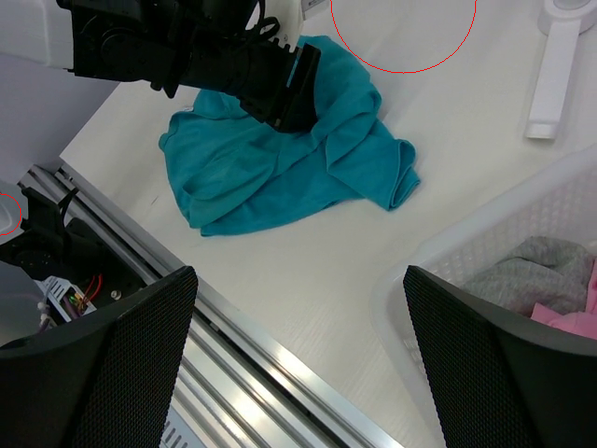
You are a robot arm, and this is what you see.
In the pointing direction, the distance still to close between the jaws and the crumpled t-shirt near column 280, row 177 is 0.281 m.
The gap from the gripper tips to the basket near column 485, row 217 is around 0.198 m.
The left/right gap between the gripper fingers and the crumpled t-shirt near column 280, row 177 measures 0.026 m left.
